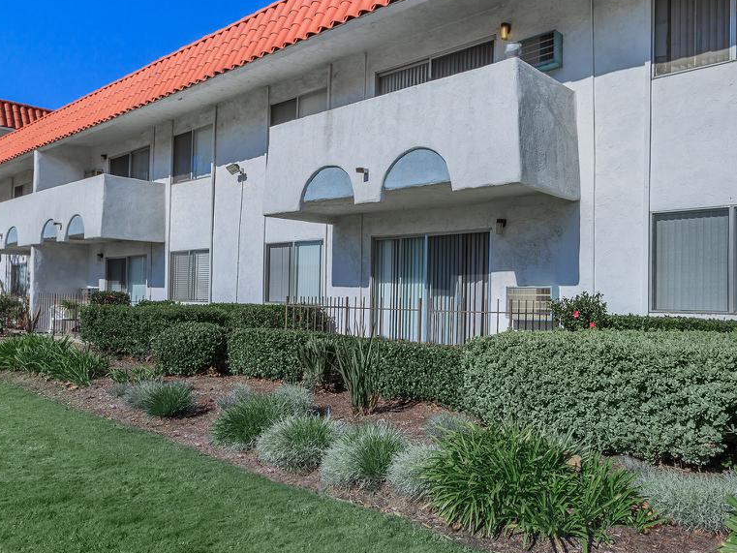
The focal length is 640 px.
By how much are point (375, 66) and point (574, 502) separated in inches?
399

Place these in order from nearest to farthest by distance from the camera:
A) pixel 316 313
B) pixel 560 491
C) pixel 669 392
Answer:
pixel 560 491
pixel 669 392
pixel 316 313

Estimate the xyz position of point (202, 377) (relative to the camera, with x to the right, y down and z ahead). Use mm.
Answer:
(-2988, 1821, 11656)

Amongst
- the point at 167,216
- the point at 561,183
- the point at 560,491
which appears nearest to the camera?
the point at 560,491

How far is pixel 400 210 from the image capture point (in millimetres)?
12082

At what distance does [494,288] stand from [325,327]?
3.71 meters

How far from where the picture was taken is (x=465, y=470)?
504 centimetres

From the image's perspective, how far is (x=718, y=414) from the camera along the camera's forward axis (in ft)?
17.9

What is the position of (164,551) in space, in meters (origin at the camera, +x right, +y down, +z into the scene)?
(-1.40, 1.89, 4.47)

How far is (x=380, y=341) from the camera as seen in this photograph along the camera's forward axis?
31.0ft

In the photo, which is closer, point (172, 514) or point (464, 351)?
point (172, 514)

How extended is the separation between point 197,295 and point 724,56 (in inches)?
521

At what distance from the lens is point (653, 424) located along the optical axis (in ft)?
19.1

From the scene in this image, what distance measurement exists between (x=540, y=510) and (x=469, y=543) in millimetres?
568

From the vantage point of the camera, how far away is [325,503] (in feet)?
17.6

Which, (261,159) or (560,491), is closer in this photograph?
(560,491)

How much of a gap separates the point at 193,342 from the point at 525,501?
27.1 feet

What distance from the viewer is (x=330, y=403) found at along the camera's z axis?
9.18 m

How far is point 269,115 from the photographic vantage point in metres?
15.1

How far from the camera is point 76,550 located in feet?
14.8

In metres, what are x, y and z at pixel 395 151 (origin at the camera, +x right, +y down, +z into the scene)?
(0.45, -2.03, 10.27)

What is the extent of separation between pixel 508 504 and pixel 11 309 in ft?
67.4

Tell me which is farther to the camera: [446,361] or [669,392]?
[446,361]
